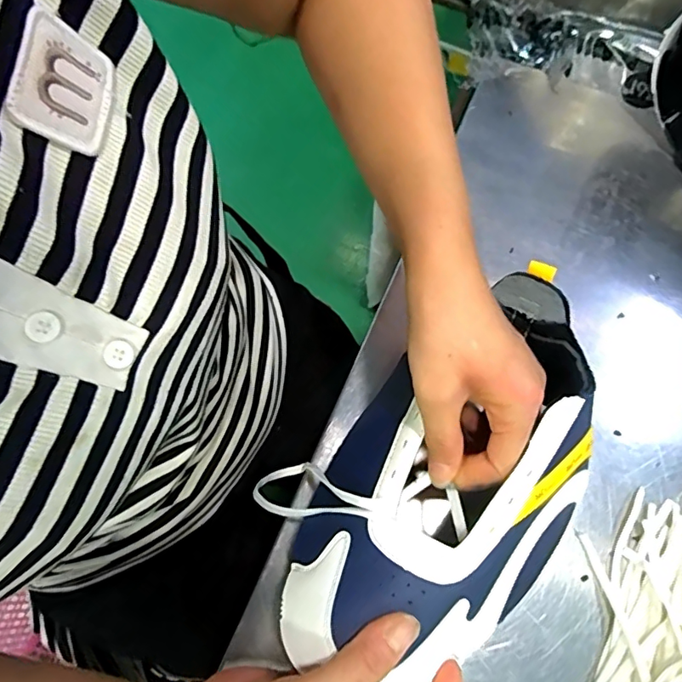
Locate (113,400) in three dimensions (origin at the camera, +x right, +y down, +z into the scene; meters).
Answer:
(-0.091, 0.025, 0.209)

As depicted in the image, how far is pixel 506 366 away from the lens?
241mm

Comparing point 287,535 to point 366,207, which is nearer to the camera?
point 287,535

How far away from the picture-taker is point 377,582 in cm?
24.6

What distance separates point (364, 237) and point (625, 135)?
917 mm

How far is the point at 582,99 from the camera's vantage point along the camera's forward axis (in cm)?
46.5

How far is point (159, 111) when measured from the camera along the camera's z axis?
8.57 inches

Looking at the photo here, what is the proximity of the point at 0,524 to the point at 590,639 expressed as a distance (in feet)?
1.07

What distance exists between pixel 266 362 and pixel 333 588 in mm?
228

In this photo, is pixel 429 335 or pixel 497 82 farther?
pixel 497 82

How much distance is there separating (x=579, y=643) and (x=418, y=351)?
223mm

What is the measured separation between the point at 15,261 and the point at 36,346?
1.19 inches

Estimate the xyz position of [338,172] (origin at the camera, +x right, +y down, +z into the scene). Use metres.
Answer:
(-0.004, -0.445, 1.390)

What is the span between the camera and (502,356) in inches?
9.55

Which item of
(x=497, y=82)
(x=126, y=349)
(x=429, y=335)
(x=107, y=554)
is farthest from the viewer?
(x=497, y=82)

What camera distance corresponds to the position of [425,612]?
241 millimetres

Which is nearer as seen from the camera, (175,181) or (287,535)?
(175,181)

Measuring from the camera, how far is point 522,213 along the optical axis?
1.355 feet

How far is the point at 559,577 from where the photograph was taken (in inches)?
12.56

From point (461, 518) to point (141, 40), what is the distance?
10.25 inches

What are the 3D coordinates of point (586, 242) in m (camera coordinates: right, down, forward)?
(0.198, -0.078, 0.405)

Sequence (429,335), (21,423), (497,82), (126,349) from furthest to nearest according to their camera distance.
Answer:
(497,82) > (429,335) > (126,349) > (21,423)

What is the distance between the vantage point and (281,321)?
47.5 centimetres
